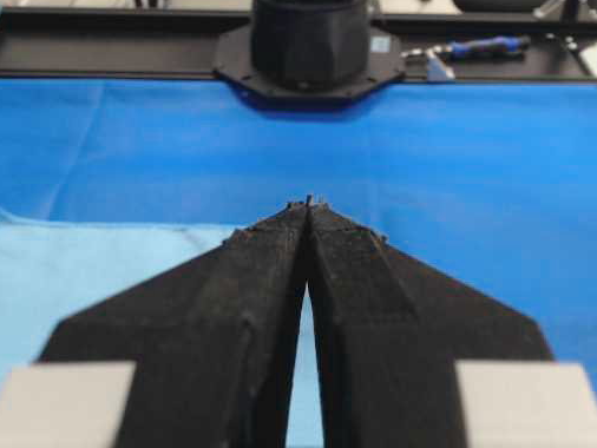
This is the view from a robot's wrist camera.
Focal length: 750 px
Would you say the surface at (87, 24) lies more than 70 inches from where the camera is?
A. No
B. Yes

A

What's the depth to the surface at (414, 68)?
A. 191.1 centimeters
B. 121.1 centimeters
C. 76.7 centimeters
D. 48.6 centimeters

C

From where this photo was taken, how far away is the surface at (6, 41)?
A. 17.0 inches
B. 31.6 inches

B

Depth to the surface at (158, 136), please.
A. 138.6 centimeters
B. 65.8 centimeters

B

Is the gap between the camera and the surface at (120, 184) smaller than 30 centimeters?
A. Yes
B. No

B

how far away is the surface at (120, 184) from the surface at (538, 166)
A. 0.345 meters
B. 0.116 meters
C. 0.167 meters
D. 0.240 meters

A

